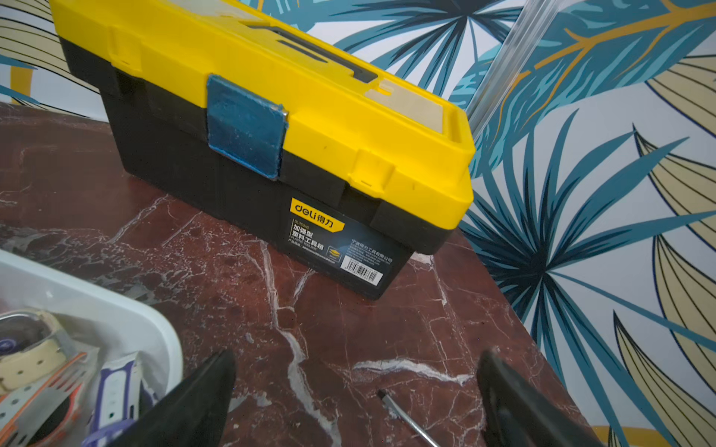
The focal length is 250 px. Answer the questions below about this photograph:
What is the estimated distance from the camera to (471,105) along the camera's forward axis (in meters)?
0.482

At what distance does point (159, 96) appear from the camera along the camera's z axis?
204 mm

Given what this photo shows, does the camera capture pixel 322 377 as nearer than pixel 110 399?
No

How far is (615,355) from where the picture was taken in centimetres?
28.9

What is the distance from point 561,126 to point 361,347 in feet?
1.305

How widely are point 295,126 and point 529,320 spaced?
41.9 cm

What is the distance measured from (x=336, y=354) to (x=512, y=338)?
23.3 cm

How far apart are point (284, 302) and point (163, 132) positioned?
190mm

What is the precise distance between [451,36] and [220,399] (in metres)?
0.521

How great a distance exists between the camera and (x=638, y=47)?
295mm

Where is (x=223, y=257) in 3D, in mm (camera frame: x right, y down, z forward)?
(-134, 37, 263)

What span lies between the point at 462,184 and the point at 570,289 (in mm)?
280

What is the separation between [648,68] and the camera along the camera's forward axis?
0.934ft

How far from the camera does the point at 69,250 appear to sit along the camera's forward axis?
219 millimetres

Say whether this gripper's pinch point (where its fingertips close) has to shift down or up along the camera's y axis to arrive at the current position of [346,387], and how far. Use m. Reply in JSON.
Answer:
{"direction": "down", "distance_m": 0.083}

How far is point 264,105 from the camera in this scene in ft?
0.594

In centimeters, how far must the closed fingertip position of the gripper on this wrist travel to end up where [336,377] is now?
14.6

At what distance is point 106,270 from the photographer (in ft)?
0.715

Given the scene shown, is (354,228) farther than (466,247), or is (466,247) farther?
(466,247)

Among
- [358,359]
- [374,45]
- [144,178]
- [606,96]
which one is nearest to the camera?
[358,359]

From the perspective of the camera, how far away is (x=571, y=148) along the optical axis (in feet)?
1.137

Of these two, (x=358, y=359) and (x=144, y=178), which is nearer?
(x=358, y=359)

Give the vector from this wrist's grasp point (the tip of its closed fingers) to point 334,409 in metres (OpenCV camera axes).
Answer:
(-0.014, 0.091, 0.106)

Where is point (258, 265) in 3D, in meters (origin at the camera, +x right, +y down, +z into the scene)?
(-0.099, 0.046, 0.269)

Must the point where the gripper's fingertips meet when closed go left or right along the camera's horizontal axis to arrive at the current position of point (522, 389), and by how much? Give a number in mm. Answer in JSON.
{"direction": "right", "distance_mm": 49}

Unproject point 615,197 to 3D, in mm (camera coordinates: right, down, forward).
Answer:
(316, -25, 300)

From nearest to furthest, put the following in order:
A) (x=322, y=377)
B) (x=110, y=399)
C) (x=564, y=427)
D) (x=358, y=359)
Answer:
1. (x=564, y=427)
2. (x=110, y=399)
3. (x=322, y=377)
4. (x=358, y=359)
